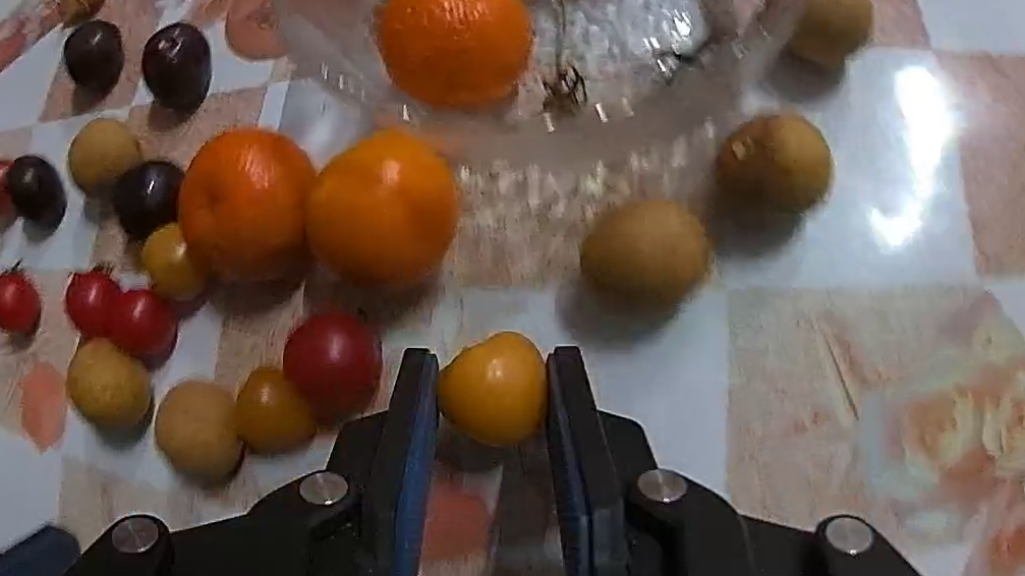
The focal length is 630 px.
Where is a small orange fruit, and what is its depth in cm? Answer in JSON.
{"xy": [454, 33], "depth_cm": 13.6}
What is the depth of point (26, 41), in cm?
24.8
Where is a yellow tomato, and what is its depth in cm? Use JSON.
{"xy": [494, 387], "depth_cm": 11.0}
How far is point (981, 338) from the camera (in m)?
0.112
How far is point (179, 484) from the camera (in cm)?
14.9
